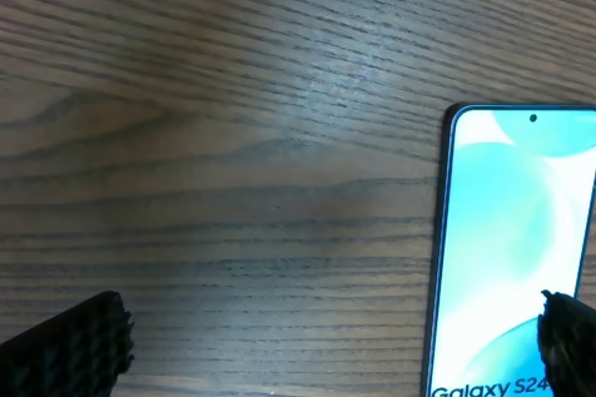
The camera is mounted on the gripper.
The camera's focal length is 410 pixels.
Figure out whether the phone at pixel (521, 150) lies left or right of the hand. right
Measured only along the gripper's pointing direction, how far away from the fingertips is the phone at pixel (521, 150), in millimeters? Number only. 91
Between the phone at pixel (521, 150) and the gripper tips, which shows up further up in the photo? the phone at pixel (521, 150)
